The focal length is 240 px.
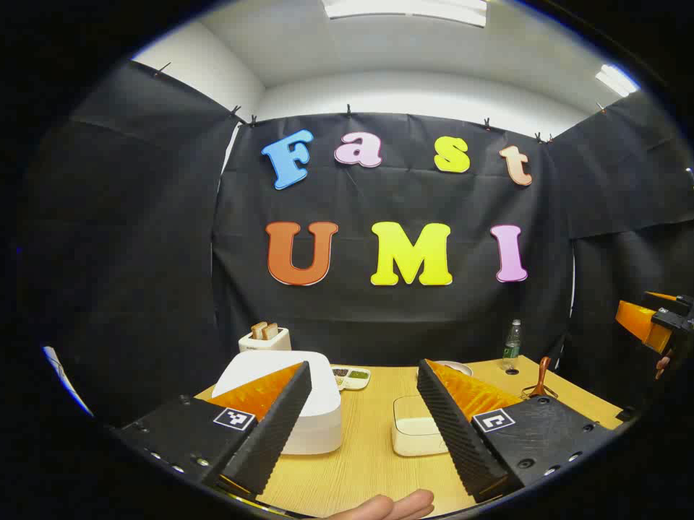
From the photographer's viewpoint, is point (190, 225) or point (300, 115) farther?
point (300, 115)

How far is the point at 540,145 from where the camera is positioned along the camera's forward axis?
0.738m

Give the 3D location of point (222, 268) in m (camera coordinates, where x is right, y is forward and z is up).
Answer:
(-0.579, 0.958, -0.040)

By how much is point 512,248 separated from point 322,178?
889mm

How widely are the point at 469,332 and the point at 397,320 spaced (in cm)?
32.0

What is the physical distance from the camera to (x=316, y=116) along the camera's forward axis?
0.990 meters

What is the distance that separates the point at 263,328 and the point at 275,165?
0.822m

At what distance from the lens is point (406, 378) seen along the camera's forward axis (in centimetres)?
67.0

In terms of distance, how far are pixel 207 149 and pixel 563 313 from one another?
6.304 ft

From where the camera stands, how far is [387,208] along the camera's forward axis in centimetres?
91.9

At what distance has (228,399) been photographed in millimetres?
82

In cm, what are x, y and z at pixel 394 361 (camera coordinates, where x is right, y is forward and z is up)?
(18.7, 86.1, -48.1)

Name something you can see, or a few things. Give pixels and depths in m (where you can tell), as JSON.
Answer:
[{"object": "toaster", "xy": [264, 338], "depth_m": 0.668}, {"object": "small divided dish", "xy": [351, 376], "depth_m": 0.691}, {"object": "wire chopstick holder", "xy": [538, 393]}, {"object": "white rice cooker", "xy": [317, 422], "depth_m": 0.270}]

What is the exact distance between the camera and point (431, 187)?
89.7 centimetres

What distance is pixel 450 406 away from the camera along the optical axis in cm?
7.4

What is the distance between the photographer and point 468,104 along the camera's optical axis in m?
0.889

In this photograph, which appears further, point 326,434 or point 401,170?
point 401,170
